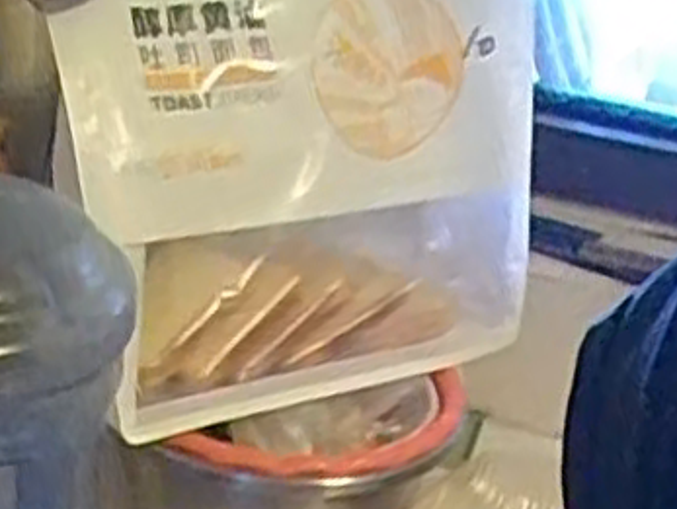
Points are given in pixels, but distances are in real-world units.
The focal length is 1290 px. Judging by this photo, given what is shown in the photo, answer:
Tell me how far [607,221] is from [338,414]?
37.1cm

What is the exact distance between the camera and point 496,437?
3.470 ft

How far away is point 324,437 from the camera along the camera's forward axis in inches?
33.66

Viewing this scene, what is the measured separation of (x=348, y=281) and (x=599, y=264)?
0.334m

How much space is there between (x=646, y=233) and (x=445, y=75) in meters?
0.340

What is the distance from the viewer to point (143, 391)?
79.1 cm

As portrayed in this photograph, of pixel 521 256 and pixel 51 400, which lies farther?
pixel 521 256

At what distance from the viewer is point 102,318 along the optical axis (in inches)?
24.63

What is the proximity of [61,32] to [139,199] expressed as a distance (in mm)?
107

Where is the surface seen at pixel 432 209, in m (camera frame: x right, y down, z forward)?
(0.065, -0.031, 0.898)

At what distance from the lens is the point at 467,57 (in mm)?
874

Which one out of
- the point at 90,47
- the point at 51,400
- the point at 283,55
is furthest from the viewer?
the point at 283,55

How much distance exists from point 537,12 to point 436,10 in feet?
0.255

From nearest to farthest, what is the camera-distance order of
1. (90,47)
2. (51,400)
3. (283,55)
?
(51,400) → (90,47) → (283,55)

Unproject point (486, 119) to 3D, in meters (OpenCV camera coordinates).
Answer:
(0.101, -0.091, 0.890)

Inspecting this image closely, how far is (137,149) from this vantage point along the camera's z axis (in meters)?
0.784

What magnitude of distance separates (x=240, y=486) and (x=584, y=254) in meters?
0.432

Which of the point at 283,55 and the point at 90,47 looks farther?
the point at 283,55

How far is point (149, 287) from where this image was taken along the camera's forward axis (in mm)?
789

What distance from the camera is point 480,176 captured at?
2.968 feet

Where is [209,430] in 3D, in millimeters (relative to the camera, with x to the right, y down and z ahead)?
(-80, 110, 801)

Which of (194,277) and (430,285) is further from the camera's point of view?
(430,285)

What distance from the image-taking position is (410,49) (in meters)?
0.881
